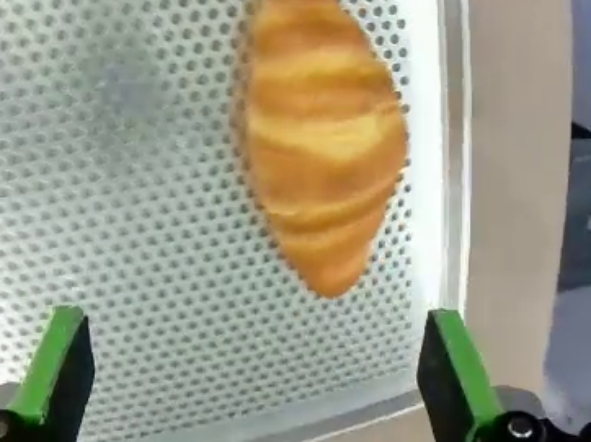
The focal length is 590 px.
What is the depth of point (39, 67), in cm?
23.5
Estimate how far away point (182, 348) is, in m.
0.284
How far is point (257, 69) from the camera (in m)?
0.233
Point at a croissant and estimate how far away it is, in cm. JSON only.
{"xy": [325, 134], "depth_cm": 22.3}
